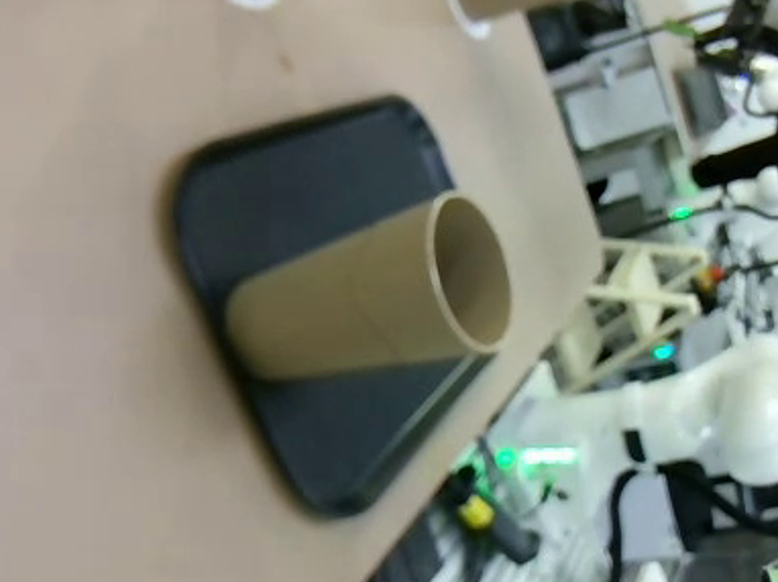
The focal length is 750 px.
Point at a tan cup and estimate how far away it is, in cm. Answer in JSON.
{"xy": [406, 292], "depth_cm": 35.5}
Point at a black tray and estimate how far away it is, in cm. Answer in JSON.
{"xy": [269, 194], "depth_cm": 48.1}
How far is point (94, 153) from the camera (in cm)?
36.2
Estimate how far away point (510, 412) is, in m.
1.03
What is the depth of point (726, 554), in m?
4.02
